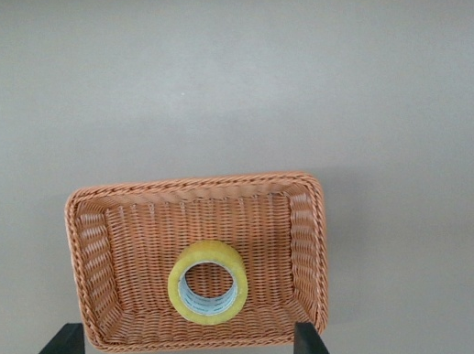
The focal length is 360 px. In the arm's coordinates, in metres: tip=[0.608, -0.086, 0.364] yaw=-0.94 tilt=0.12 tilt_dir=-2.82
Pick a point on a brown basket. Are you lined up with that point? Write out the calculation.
Brown basket: at (129, 230)
Spot straight below the gripper: (214, 193)
Gap right in the picture: about -0.129 m
Gap up in the picture: about -0.060 m
Picture right, in the arm's axes = (cos(yaw), sin(yaw)) = (cos(-0.94), sin(-0.94)) = (0.590, -0.808)
Picture up, in the arm's axes = (-sin(yaw), cos(yaw)) = (0.808, 0.590)
Move = gap right * picture right + gap up * picture up = -0.129 * (0.590, -0.808) + (-0.060) * (0.808, 0.590) = (-0.125, 0.069) m
Target = tip + move = (0.608, -0.086) + (-0.125, 0.069) = (0.483, -0.017) m
Distance to move = sqrt((-0.125)^2 + 0.069^2) = 0.143 m
Lined up (within 0.02 m)? 0.143 >= 0.02, so no
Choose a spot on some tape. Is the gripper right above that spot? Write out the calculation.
Tape: at (198, 309)
Spot straight below the gripper: (214, 193)
Gap right in the picture: about -0.025 m
Gap up in the picture: about -0.165 m
Picture right, in the arm's axes = (cos(yaw), sin(yaw)) = (cos(-0.94), sin(-0.94)) = (0.590, -0.808)
Picture up, in the arm's axes = (-sin(yaw), cos(yaw)) = (0.808, 0.590)
Move = gap right * picture right + gap up * picture up = -0.025 * (0.590, -0.808) + (-0.165) * (0.808, 0.590) = (-0.148, -0.077) m
Target = tip + move = (0.608, -0.086) + (-0.148, -0.077) = (0.460, -0.163) m
Distance to move = sqrt((-0.148)^2 + (-0.077)^2) = 0.167 m
Lined up (within 0.02 m)? 0.167 >= 0.02, so no
